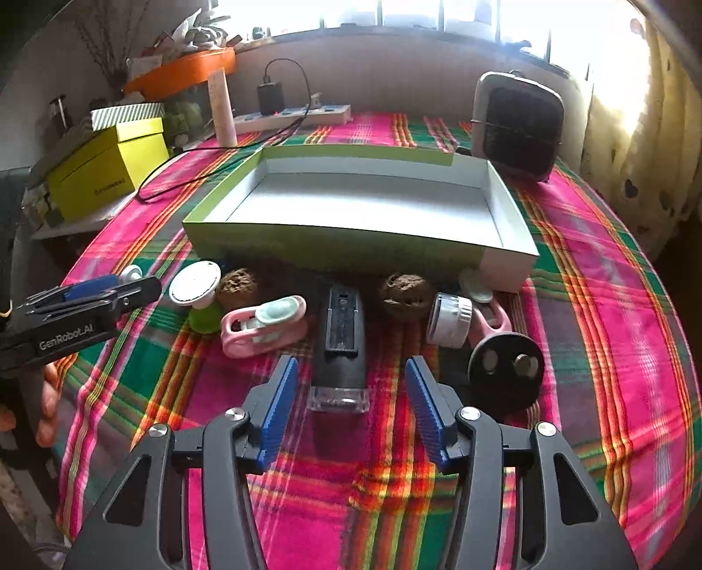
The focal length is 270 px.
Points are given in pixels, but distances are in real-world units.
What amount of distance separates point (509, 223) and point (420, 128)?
0.334 m

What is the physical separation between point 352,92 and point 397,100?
0.355 feet

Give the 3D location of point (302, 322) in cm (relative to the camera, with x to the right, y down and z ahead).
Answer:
(-2.5, 1.6, 14.5)

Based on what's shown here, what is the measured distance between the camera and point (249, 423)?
0.071 m

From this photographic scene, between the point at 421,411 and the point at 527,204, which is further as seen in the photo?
the point at 527,204

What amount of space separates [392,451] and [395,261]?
4.15 inches

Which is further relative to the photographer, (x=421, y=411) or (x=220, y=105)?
(x=220, y=105)

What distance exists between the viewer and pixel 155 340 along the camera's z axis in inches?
5.77

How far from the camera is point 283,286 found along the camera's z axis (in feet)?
0.557

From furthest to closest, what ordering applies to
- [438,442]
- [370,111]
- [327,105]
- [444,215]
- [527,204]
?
1. [370,111]
2. [327,105]
3. [527,204]
4. [444,215]
5. [438,442]

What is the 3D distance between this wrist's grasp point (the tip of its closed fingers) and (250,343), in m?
0.053

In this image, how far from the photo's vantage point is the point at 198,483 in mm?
93

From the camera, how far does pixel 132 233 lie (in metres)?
0.236

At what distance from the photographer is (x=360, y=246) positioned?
0.510 feet

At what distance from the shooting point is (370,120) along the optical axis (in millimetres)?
435

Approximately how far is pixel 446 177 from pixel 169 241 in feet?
0.934

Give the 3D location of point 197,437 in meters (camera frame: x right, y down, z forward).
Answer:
(-0.046, 0.044, 0.064)

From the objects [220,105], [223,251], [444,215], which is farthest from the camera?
[220,105]

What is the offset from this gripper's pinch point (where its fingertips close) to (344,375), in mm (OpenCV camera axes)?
(-3, -4, -24)

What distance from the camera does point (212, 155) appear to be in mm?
366

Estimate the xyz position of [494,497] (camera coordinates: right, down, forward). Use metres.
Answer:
(0.033, 0.046, 0.041)

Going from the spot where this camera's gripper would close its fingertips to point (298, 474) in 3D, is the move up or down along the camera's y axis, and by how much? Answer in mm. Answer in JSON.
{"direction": "down", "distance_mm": 44}

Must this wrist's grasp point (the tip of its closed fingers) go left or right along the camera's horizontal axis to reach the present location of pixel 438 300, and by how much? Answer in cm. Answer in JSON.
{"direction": "right", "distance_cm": 4.4}

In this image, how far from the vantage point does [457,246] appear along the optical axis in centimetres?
14.1

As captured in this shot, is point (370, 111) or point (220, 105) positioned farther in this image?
point (370, 111)

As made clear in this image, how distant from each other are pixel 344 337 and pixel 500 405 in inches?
3.27

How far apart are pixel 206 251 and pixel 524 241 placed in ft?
0.737
